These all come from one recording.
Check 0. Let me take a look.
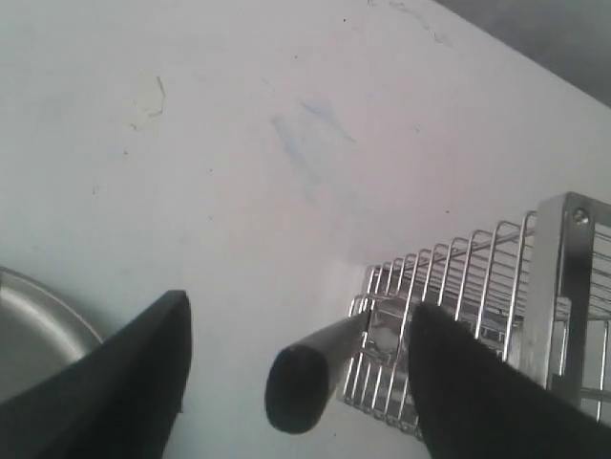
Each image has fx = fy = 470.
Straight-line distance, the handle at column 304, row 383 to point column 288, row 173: 10 in.
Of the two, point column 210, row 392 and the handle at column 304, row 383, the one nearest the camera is the handle at column 304, row 383.
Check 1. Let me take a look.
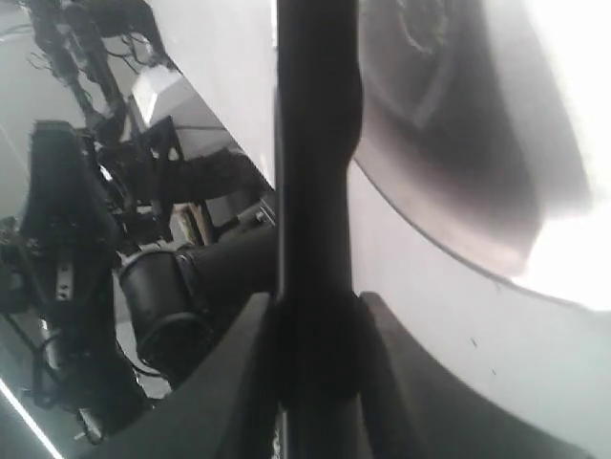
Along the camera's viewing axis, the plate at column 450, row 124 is 7 in out.
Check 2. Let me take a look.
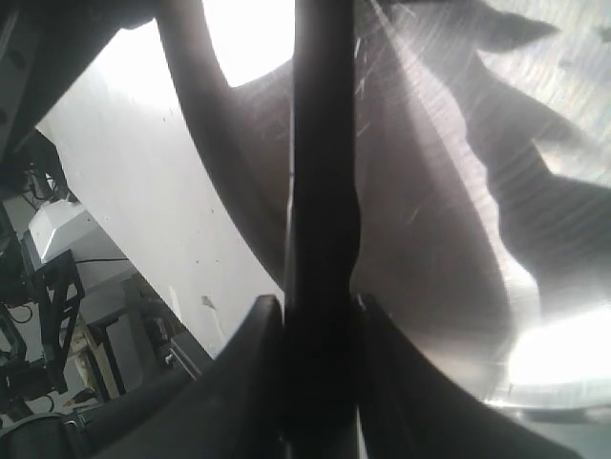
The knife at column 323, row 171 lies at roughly 4 in from the camera.
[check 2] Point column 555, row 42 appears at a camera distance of 4 in.
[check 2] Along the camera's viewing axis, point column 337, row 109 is 4 in out.
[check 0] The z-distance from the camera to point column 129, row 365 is 3 in.
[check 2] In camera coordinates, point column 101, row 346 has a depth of 117 in.
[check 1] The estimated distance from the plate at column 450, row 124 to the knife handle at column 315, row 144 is 3 in.
